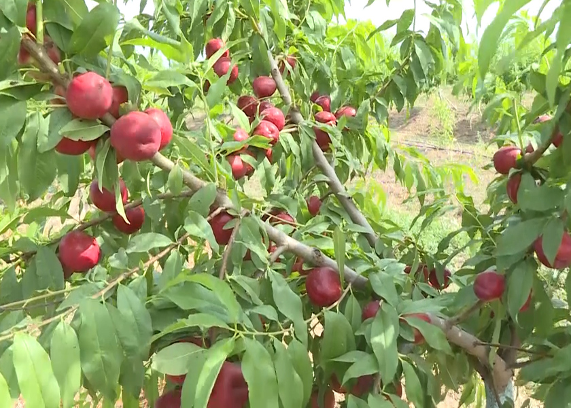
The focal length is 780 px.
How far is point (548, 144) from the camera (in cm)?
101.7
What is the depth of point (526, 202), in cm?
98.8
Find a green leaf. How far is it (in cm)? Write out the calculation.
Pixel: (99, 347)
Opposite edges: (90, 299), (109, 398)
Apparent span = √((109 - 90)² + (398 - 299)²) = 101 px
True span ≈ 10.8 cm
Distance = focal length · true span / apparent span = 780 · 10.8 / 101 = 83.4 cm
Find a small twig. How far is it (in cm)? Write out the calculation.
Pixel: (228, 249)
Opposite edges: (219, 277), (240, 217)
Apparent span = √((240 - 219)² + (277 - 217)²) = 64 px
True span ≈ 7.8 cm
Distance = focal length · true span / apparent span = 780 · 7.8 / 64 = 95.1 cm
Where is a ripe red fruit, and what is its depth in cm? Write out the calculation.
Pixel: (136, 136)
Opposite edges: (111, 127), (160, 145)
Apparent span = √((160 - 111)² + (145 - 127)²) = 52 px
True span ≈ 6.0 cm
Distance = focal length · true span / apparent span = 780 · 6.0 / 52 = 90.0 cm
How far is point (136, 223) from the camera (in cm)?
114.0
